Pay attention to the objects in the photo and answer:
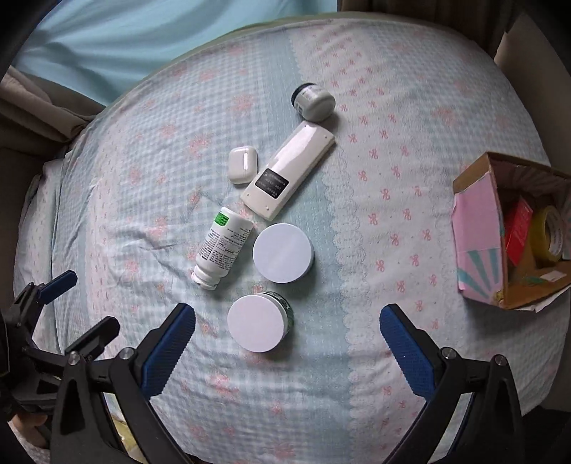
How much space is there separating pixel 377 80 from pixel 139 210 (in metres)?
0.49

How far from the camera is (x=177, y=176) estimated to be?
1.091 ft

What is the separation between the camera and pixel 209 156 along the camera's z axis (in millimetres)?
322

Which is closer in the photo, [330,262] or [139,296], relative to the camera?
[330,262]

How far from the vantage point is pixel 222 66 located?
13.38 inches

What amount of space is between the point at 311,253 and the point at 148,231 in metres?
0.29

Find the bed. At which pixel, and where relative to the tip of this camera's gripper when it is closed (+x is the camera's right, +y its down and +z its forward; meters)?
(410, 125), offset (0.190, -0.216, 0.129)

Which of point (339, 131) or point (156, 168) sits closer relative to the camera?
point (339, 131)

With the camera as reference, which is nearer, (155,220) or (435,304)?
(435,304)

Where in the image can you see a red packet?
[518, 228]

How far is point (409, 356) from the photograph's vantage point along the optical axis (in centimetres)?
7.7

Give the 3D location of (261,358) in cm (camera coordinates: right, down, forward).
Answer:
(-3.4, 16.2, 27.9)

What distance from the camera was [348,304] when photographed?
10.39 inches

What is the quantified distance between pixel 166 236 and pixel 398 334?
350mm

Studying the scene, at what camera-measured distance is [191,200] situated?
32.0 cm

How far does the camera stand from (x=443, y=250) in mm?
241

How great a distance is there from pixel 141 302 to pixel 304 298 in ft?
0.97

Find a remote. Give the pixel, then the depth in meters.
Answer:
[289,170], 0.278 meters

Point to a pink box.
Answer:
(478, 228)

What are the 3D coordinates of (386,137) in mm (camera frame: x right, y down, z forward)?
(145, -154, 267)

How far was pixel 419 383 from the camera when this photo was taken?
0.06 metres

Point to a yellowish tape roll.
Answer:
(546, 236)

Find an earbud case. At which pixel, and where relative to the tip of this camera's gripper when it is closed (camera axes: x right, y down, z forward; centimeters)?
(243, 165), offset (-6.2, -14.9, 16.8)
